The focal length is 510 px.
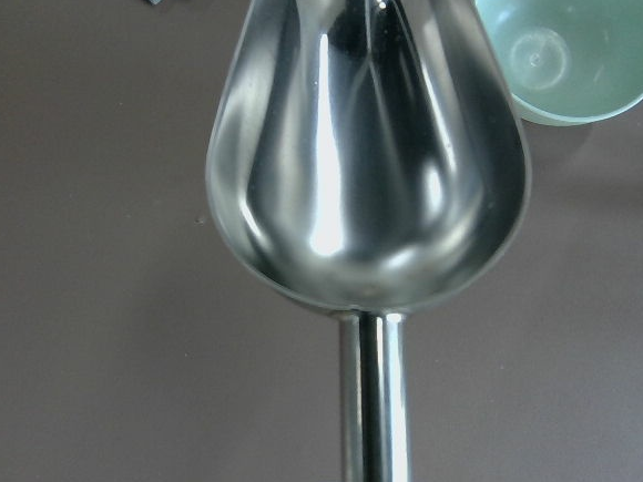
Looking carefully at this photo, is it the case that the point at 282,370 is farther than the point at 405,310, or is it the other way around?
the point at 282,370

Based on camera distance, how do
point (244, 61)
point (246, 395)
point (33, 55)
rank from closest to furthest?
1. point (244, 61)
2. point (246, 395)
3. point (33, 55)

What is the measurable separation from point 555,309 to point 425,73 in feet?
0.908

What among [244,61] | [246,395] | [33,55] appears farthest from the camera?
[33,55]

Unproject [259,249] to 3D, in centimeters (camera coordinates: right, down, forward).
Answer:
(-1.6, 0.2, 13.8)

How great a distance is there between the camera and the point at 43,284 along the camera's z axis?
36.0 centimetres

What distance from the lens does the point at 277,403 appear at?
0.353 m

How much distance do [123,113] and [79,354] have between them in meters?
0.173

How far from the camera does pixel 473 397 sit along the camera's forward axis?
355 millimetres

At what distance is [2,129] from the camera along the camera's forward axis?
1.221 ft

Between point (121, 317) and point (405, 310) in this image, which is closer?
point (405, 310)

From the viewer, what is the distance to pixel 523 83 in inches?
14.80

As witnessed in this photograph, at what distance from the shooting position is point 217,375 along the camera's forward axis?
1.165 ft

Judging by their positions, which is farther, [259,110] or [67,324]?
[67,324]

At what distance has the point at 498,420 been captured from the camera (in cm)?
35.4

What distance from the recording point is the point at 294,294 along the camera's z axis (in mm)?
129

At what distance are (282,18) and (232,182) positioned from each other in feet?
0.162

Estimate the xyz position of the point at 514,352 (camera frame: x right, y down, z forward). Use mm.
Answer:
(136, 79, 359)

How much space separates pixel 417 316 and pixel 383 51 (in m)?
0.247

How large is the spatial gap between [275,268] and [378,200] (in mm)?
34

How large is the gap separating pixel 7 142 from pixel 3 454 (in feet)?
0.711

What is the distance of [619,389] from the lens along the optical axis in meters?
0.357

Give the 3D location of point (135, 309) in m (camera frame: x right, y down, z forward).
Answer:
(-0.129, 0.048, 0.359)
